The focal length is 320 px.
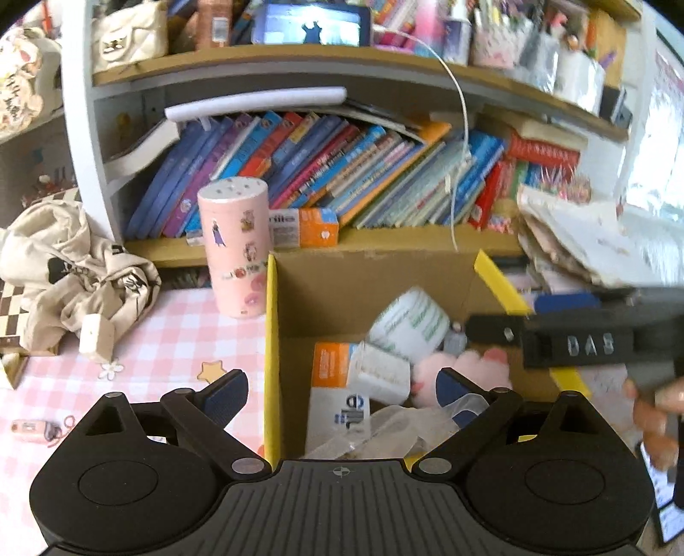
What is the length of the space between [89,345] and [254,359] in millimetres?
209

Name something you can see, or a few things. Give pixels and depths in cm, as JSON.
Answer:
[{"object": "pink checked tablecloth", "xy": [171, 342], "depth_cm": 36.0}]

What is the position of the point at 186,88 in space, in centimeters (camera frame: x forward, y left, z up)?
(47.4, 30.8, 40.7)

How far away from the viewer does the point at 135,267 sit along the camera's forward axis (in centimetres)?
37.2

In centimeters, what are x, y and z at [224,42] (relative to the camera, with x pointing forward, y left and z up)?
(27.9, 14.5, 31.0)

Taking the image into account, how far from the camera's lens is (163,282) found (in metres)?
0.454

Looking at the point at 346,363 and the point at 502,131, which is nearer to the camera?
the point at 346,363

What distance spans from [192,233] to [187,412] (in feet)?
1.519

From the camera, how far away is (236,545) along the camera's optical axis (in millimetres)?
37

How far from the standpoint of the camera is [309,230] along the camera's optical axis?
460 mm

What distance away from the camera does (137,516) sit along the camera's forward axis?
38 mm

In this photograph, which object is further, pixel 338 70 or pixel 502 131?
pixel 502 131

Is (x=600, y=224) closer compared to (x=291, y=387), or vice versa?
(x=291, y=387)

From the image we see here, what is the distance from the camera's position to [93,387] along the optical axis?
0.943 feet

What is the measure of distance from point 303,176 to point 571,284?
450 millimetres

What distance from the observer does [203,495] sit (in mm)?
48

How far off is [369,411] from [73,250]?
41.7cm

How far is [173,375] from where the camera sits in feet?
1.057
